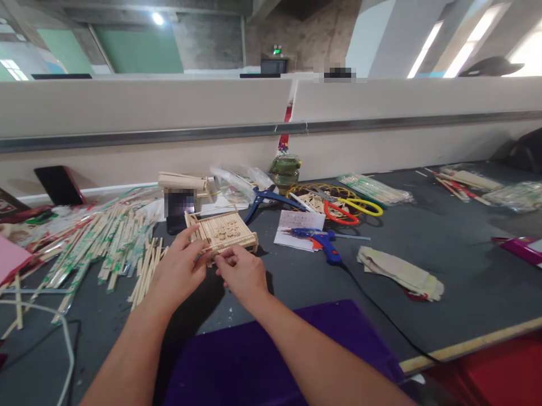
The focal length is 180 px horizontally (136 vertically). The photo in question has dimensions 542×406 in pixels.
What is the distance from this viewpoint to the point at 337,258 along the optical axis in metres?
0.38

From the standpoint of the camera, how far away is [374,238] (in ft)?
1.53

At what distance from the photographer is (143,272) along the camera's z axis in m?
0.34

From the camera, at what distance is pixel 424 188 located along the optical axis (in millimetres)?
697

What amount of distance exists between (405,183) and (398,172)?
0.15 metres

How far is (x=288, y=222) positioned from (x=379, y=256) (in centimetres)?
20.9

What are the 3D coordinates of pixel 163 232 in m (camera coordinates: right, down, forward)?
(-0.282, 0.103, 0.446)

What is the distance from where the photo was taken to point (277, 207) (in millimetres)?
564

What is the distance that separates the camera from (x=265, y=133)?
1.654 ft

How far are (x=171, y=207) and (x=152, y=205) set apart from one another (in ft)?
0.49

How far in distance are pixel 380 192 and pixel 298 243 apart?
15.89 inches

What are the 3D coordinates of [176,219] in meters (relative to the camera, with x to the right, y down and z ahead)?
(-0.257, 0.058, 0.462)

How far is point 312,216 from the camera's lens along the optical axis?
0.45m

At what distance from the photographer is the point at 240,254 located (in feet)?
1.01

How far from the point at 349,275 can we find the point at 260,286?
19.4cm

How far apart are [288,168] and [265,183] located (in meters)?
0.09

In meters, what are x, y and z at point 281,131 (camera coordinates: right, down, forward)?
(0.027, -0.268, 0.505)

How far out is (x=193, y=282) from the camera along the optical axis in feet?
0.82
